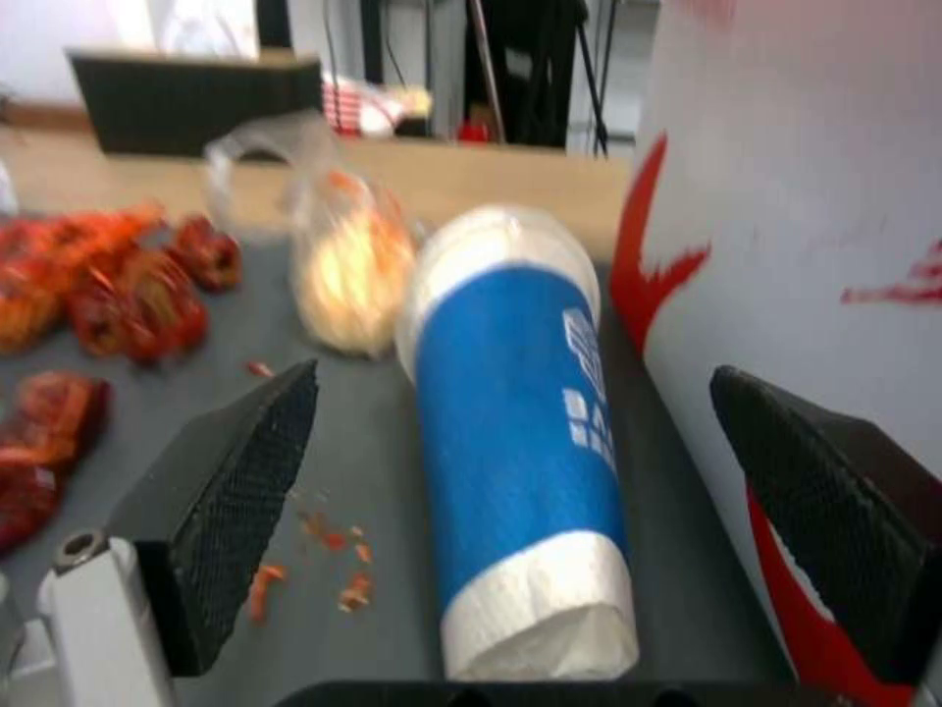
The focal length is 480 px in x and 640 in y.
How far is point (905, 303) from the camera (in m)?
0.108
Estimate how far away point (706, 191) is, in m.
0.186
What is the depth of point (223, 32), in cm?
50.0
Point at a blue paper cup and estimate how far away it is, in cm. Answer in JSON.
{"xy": [521, 433], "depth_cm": 14.9}
